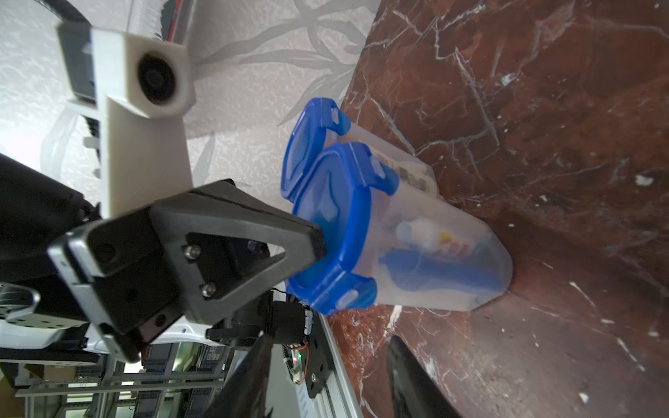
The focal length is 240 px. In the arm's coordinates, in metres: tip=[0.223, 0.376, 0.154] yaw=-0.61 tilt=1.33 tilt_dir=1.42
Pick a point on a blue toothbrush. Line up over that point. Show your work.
Blue toothbrush: pixel (442, 275)
Spot straight below the gripper: (522, 360)
Offset right in the image ≈ 0.010 m (measured in the arm's xy plane; from this camera angle, the point appears left of the landing spot)
Offset up in the image ≈ 0.036 m
Image right, in the arm's axes = (cos(yaw), sin(yaw)) = (cos(-0.61), sin(-0.61)) = (0.820, -0.573)
Image up, in the arm's axes = (-sin(yaw), cos(yaw)) = (0.573, 0.820)
Move = offset right × image right + offset up × image up = 0.010 × (0.820, -0.573) + 0.036 × (0.573, 0.820) = (0.029, 0.024) m
New position = tip + move = (0.223, 0.376) + (0.029, 0.024) = (0.252, 0.400) m
Length of the move = √(0.029² + 0.024²) = 0.038 m
Lined up before moving (within 0.02 m)? 0.038 ≥ 0.02, so no
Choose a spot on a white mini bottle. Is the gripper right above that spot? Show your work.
White mini bottle: pixel (427, 231)
Spot straight below the gripper: (522, 360)
Offset right in the image ≈ 0.023 m (measured in the arm's xy plane; from this camera angle, the point appears left of the landing spot)
Offset up in the image ≈ 0.051 m
Image right, in the arm's axes = (cos(yaw), sin(yaw)) = (cos(-0.61), sin(-0.61)) = (0.820, -0.573)
Image up, in the arm's axes = (-sin(yaw), cos(yaw)) = (0.573, 0.820)
Move = offset right × image right + offset up × image up = 0.023 × (0.820, -0.573) + 0.051 × (0.573, 0.820) = (0.048, 0.029) m
New position = tip + move = (0.223, 0.376) + (0.048, 0.029) = (0.271, 0.405) m
Length of the move = √(0.048² + 0.029²) = 0.056 m
Lined up (within 0.02 m)? 0.056 ≥ 0.02, so no
